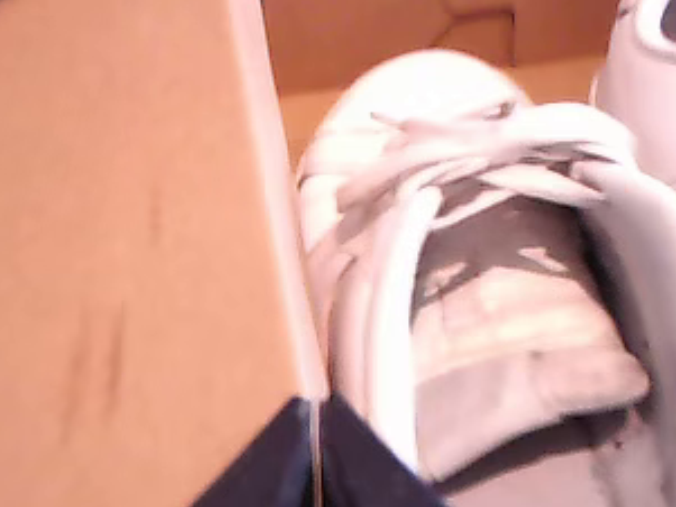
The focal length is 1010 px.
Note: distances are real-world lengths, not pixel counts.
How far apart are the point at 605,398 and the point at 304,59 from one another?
0.234m

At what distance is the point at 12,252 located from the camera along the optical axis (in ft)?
0.845

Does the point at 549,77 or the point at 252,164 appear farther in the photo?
the point at 549,77

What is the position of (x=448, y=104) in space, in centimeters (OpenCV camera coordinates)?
(3.8, -5.2, 35.3)

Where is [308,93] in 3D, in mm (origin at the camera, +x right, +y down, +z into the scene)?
(-13, -70, 440)

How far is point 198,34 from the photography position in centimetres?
26.6

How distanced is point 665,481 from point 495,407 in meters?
0.041

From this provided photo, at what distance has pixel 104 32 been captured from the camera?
30.0 cm

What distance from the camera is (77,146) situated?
0.269 meters

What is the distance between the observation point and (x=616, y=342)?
0.847 feet

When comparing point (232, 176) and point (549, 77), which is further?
point (549, 77)

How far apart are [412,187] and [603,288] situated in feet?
0.237

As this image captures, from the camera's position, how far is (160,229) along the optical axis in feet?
0.737

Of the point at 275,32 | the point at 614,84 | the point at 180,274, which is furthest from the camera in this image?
the point at 275,32

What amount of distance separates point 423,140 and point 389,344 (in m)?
0.064

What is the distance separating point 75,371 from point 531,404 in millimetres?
107

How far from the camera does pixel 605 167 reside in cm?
23.6

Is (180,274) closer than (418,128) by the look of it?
Yes

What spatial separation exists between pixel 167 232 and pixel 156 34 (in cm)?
8.2

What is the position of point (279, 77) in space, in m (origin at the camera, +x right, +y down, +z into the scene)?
(-0.025, -0.077, 0.437)

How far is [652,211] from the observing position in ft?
0.735

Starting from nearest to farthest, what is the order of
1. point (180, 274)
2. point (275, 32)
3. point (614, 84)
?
point (180, 274), point (614, 84), point (275, 32)

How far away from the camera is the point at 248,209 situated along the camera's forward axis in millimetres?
211
